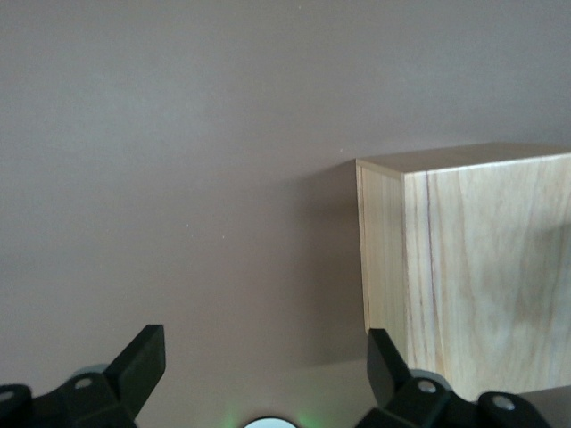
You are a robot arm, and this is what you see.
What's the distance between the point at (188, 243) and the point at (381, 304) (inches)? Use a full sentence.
The point at (188, 243) and the point at (381, 304) sit about 13.7 in from each other.
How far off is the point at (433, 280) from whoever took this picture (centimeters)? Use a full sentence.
Looking through the camera, the point at (433, 280) is about 44.1 cm away.
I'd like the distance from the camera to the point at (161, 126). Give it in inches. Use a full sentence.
Along the camera's viewing axis, the point at (161, 126) is 22.2 in out.
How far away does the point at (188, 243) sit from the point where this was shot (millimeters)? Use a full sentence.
The point at (188, 243) is at a depth of 618 mm.
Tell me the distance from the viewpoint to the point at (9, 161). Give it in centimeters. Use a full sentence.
The point at (9, 161) lies at roughly 55.8 cm from the camera.
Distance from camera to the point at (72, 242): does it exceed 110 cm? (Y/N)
N.
